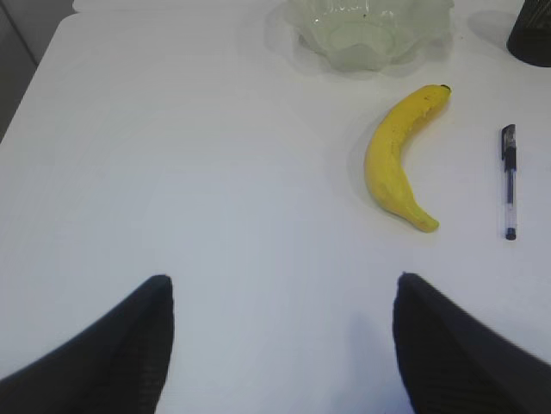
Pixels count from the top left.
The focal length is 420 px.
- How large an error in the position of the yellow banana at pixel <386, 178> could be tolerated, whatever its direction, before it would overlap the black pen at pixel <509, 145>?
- 6 cm
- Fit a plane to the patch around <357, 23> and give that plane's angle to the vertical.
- 87°
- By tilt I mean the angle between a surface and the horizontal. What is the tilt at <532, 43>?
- 81°
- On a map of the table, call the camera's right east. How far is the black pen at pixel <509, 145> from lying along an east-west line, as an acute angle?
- 74°
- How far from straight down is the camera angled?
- 35°
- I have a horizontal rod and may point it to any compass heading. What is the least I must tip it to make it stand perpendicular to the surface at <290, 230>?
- 90°
